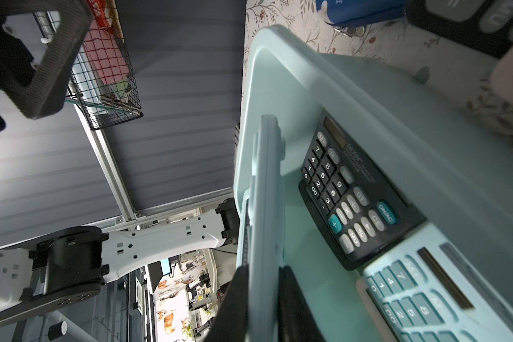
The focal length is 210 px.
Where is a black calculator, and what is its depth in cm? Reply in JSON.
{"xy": [363, 215], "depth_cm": 18.5}
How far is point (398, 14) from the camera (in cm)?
16.9
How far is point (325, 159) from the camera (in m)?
0.218
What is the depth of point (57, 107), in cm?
13.4
